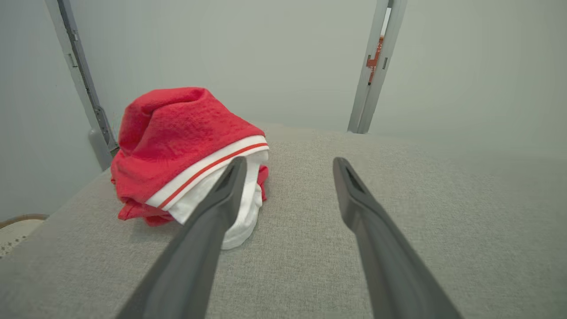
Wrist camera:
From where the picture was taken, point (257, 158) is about 239 mm away.
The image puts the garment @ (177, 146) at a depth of 204 mm.
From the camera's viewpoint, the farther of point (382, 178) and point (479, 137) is point (479, 137).
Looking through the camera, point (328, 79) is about 709 mm away.
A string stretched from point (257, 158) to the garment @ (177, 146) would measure 80 mm.
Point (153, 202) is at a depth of 194 mm.
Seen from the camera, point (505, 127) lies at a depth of 722 mm.
